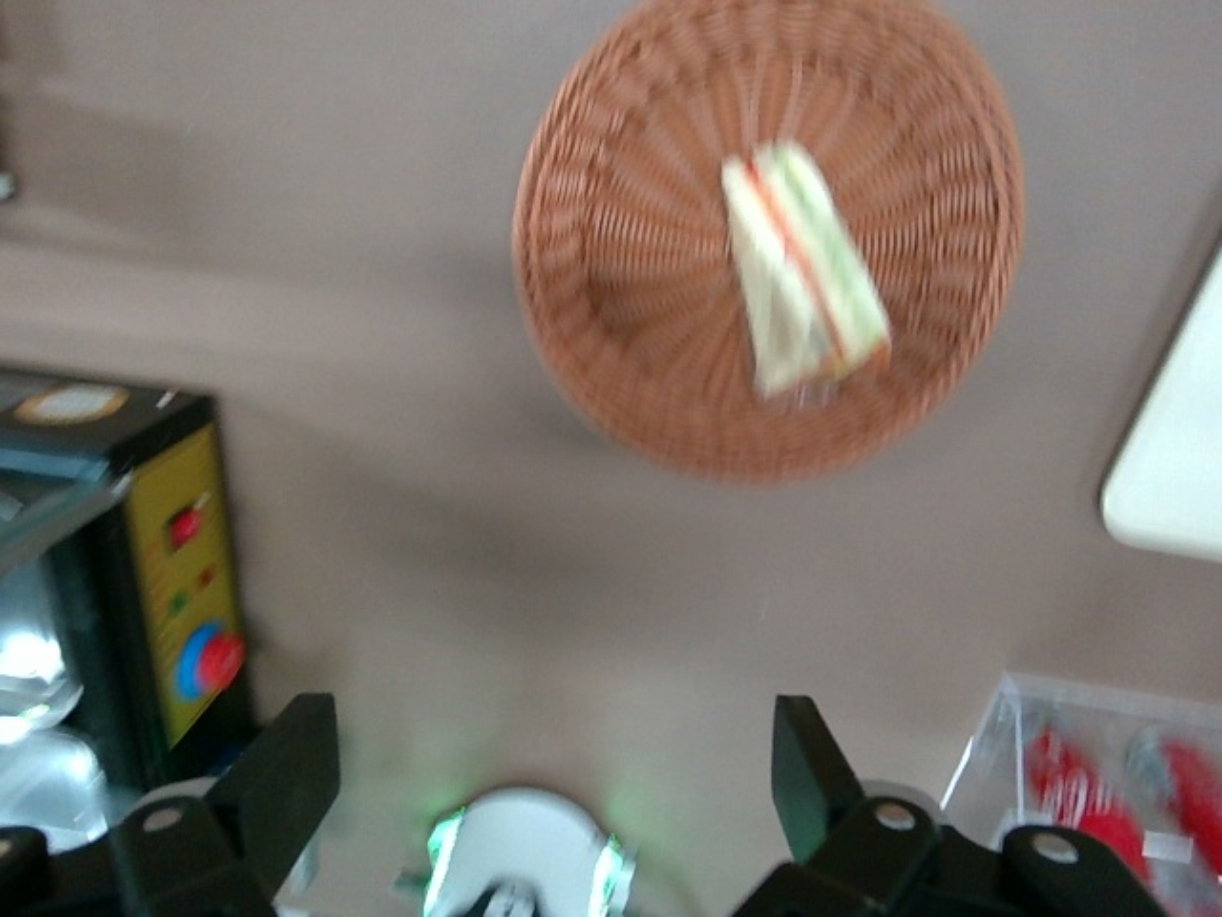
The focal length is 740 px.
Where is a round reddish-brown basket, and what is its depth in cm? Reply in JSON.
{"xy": [611, 287], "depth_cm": 49.4}
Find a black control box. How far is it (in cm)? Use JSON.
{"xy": [155, 575], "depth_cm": 49.8}
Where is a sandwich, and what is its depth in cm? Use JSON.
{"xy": [802, 268], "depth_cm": 39.7}
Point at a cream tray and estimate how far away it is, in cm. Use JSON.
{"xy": [1169, 480], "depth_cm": 51.2}
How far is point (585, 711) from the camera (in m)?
0.640
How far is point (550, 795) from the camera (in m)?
0.684
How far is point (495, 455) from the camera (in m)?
0.552
